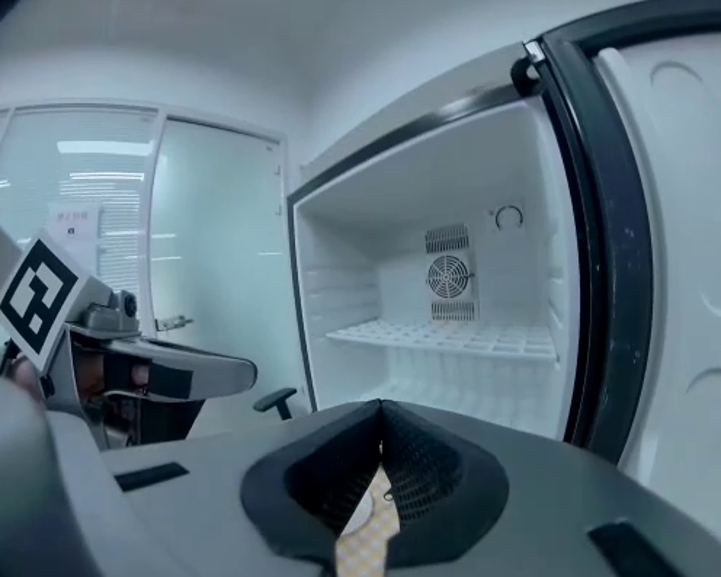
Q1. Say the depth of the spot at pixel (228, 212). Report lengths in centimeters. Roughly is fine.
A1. That's 135 centimeters.

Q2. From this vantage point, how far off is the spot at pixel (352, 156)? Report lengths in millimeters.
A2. The spot at pixel (352, 156) sits about 271 millimeters away.

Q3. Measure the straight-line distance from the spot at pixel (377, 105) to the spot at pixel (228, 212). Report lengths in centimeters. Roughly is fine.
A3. Around 118 centimeters, point to point.

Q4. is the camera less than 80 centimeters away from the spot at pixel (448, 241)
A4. Yep.

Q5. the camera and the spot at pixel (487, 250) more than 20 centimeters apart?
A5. Yep.

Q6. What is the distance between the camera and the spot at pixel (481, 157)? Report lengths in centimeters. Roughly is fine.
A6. About 22 centimeters from the camera.

